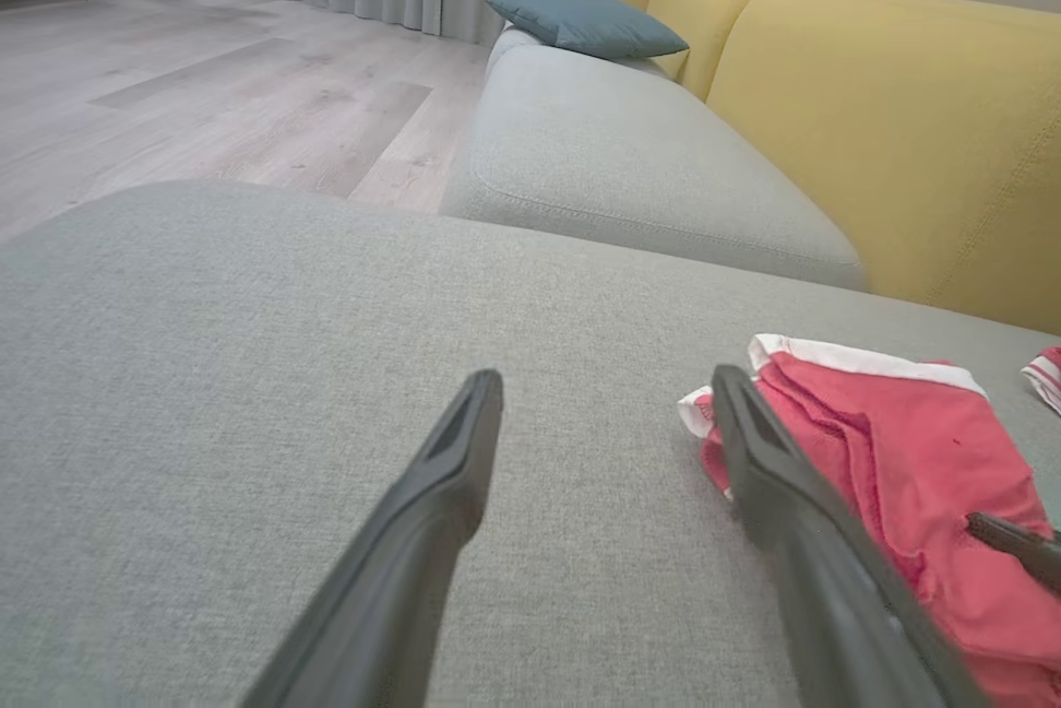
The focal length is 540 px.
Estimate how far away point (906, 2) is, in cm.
87.0
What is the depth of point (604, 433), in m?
0.256
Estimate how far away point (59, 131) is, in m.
1.137
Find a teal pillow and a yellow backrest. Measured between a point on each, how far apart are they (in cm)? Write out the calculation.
Teal pillow: pixel (586, 23), depth ≈ 154.6 cm
Yellow backrest: pixel (999, 136), depth ≈ 60.7 cm
Difference across the image ≈ 85.6 cm
Depth difference = 154.6 − 60.7 = 93.9 cm
Total distance = √(difference across the image² + depth difference²) = √(85.6² + 93.9²) = 127.1 cm
